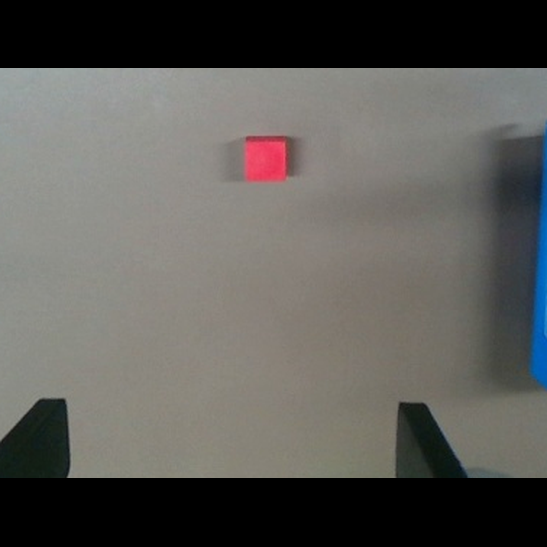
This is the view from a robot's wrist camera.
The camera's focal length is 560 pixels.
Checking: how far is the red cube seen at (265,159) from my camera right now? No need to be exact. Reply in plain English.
Looks like 48 centimeters.
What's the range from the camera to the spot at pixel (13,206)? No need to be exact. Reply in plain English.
I'd estimate 51 centimeters.
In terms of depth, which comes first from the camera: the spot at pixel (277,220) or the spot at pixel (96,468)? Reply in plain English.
The spot at pixel (277,220) sits closer.
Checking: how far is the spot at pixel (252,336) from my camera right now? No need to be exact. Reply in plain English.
56 centimeters.
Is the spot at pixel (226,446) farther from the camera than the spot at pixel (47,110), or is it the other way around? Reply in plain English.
The spot at pixel (226,446) is the more distant one.
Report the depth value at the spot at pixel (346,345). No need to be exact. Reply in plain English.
It's 56 centimeters away.
